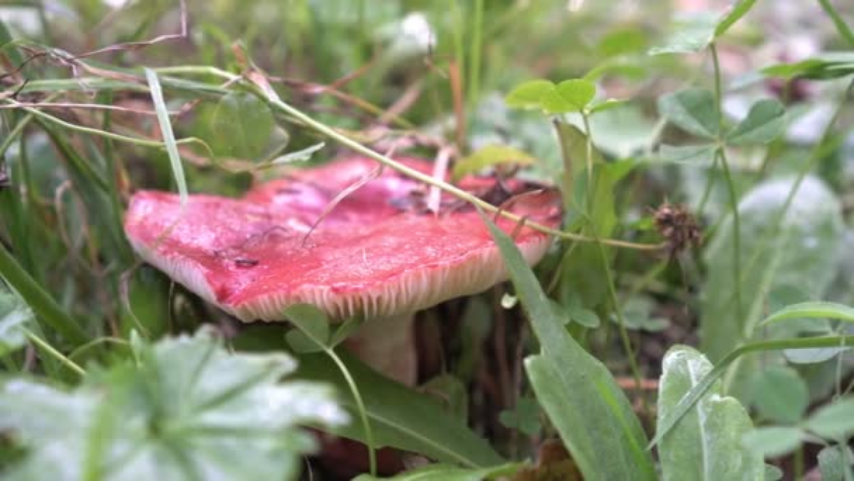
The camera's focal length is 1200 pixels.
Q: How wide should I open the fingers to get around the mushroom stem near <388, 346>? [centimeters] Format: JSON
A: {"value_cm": 1.4}
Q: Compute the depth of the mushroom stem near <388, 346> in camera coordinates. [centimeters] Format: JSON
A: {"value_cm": 24.4}
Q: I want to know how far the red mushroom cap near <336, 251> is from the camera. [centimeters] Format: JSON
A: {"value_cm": 21.2}
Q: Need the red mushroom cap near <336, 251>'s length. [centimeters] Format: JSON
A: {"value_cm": 7.4}
